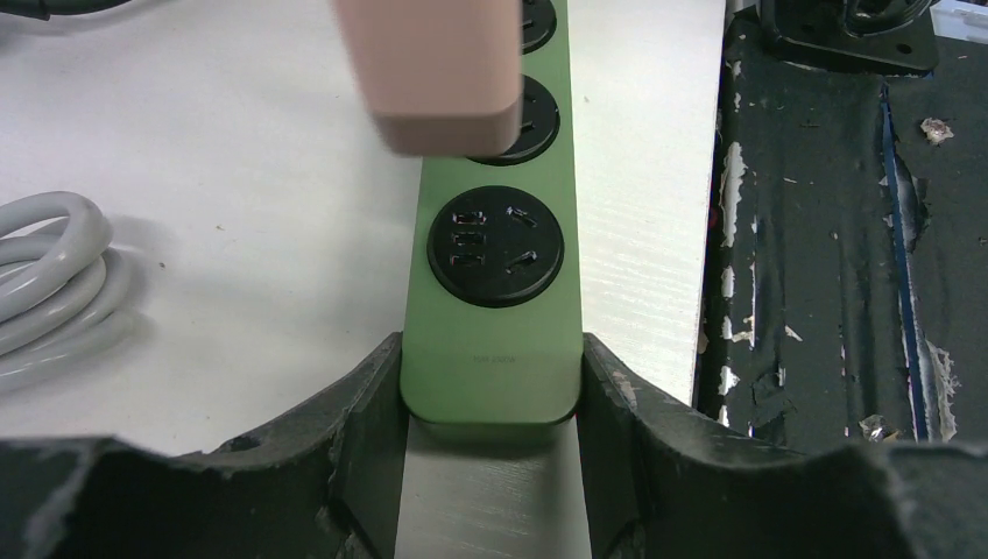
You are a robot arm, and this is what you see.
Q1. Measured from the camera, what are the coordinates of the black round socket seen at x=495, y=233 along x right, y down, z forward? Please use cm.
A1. (-0.2, -1.3, 13.4)

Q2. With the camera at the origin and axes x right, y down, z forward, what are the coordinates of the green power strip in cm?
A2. (-0.3, 1.9, 12.3)

